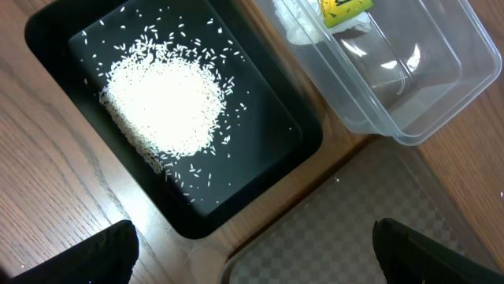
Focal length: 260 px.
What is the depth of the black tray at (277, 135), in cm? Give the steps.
Real span ≈ 20.4 cm
Edges: (103, 140), (247, 25)
Apparent span = √((247 - 103)² + (140 - 25)²) = 184 px
Distance = focal length × real span / apparent span = 260 × 20.4 / 184 = 28.8 cm
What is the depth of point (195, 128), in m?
0.294
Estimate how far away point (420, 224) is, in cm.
33.4
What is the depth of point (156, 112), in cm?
28.8
